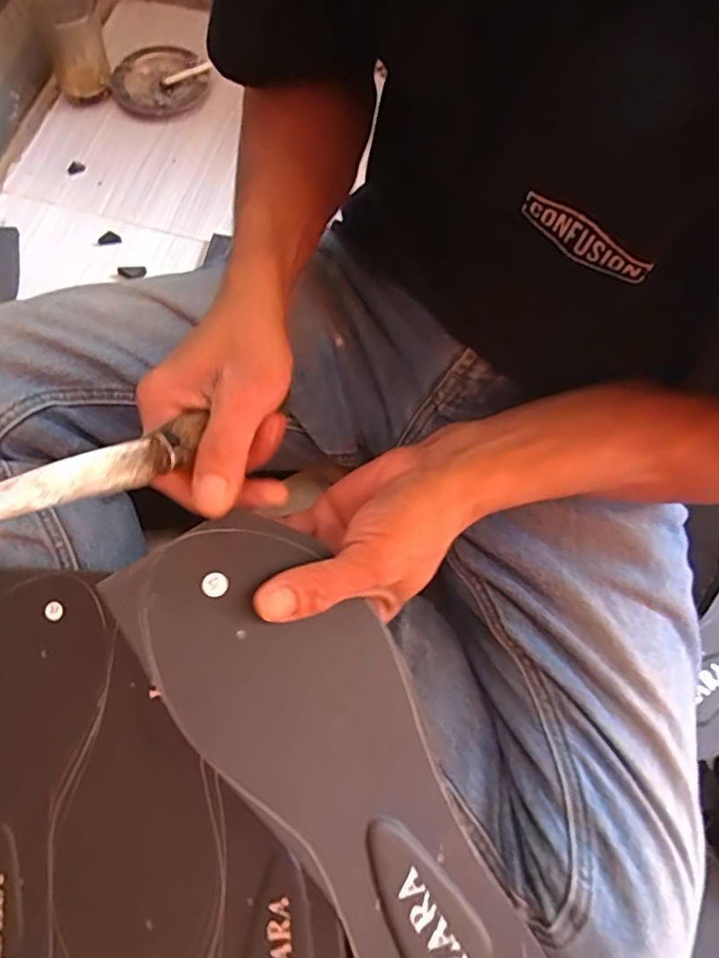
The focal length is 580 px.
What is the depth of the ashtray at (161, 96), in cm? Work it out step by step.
Opposite edges: (110, 82), (211, 82)
Actual size ≈ 12.6 cm
Size in the image = 211 - 110 = 101 px
Depth = focal length · actual size / size in the image = 580 · 12.6 / 101 = 72.4 cm
